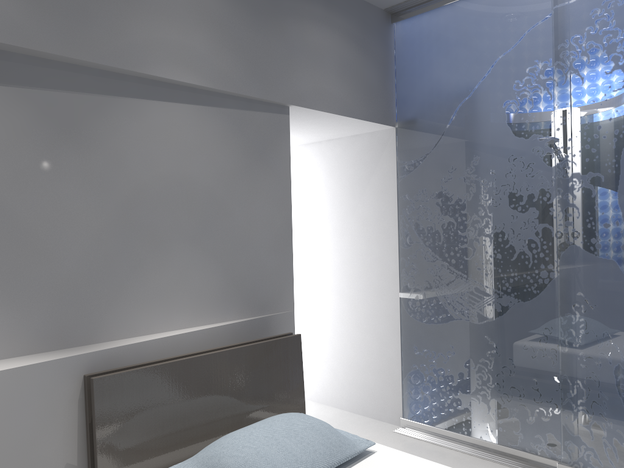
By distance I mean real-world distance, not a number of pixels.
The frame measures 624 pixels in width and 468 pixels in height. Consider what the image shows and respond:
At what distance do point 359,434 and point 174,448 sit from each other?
168 cm

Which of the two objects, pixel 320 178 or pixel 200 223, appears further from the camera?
pixel 320 178

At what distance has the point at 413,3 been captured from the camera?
11.2 feet

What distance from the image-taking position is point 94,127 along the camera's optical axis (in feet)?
7.08

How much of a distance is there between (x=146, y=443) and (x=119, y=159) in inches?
44.4

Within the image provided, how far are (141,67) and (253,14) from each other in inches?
29.0

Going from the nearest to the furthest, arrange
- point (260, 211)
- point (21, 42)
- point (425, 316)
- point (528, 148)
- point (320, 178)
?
point (21, 42) → point (260, 211) → point (528, 148) → point (425, 316) → point (320, 178)

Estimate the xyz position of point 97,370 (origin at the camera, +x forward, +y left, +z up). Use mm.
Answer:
(2020, 801, -511)

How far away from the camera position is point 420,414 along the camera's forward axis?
348 cm

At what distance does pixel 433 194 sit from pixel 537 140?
70 centimetres

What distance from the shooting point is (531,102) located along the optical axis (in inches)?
115

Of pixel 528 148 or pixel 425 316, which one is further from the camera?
pixel 425 316

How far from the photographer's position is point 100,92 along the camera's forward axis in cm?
218

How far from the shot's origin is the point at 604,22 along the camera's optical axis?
8.67ft

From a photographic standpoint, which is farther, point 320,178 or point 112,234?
point 320,178

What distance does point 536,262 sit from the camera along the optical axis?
293cm

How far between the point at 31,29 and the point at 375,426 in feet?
9.86

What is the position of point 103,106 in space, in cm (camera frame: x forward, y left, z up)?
(218, 84, 51)

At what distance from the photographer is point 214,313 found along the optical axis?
8.38ft

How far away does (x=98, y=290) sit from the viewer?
7.08ft

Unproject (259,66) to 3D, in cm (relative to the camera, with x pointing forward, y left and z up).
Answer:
(272, 26, 84)

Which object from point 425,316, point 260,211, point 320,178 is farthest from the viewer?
point 320,178

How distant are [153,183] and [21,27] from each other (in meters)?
0.75
